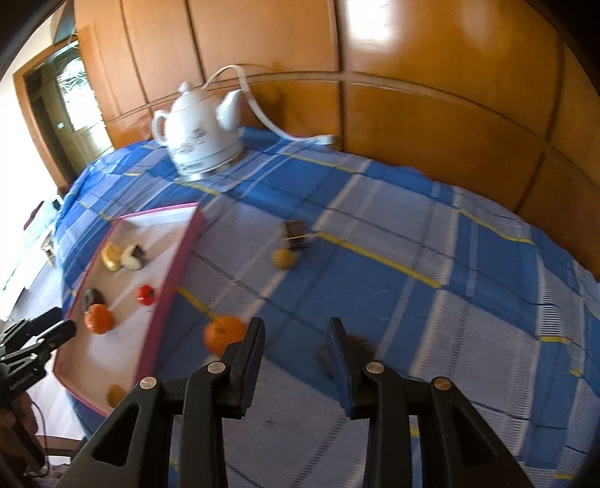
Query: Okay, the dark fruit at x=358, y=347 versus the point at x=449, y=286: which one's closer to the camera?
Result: the dark fruit at x=358, y=347
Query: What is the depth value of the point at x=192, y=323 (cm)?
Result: ~22.5 cm
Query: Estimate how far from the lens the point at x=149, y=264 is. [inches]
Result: ~11.1 in
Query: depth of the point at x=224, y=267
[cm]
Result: ~26.7 cm
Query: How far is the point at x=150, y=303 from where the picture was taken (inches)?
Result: ~9.1 in
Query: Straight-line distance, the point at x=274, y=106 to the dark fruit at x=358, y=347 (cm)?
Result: ~51.5 cm
